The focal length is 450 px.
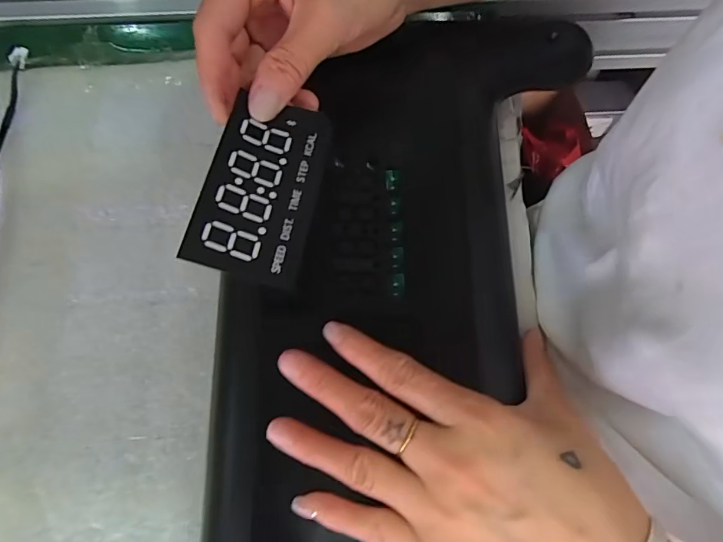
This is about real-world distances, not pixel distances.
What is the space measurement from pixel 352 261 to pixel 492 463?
11.5 cm

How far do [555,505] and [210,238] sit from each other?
0.17 m

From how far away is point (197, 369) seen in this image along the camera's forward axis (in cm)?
26.6

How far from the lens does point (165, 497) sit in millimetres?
248

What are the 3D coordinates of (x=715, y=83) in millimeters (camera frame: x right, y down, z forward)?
(119, -63, 153)

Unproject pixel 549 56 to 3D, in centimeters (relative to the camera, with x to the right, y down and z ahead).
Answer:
(11.8, -13.5, 28.5)

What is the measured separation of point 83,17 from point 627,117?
376 millimetres

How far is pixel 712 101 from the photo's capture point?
152 millimetres

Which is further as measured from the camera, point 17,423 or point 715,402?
point 17,423

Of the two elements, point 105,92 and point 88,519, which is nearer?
point 88,519

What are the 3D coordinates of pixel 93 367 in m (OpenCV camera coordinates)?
(-0.159, 0.057, 0.268)

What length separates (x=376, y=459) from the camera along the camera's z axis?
197 millimetres

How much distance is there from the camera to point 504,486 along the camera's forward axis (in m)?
0.18

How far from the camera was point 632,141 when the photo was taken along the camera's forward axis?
192 mm

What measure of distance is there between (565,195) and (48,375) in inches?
13.69

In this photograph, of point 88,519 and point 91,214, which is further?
point 91,214

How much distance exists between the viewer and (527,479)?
0.18m

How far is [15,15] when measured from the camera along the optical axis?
34.2 centimetres

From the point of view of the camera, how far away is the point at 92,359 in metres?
0.27

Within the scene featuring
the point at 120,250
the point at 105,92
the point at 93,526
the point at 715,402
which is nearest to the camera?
the point at 715,402

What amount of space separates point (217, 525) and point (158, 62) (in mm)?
305

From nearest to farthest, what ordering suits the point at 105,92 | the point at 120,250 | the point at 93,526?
the point at 93,526
the point at 120,250
the point at 105,92

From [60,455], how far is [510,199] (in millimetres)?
308
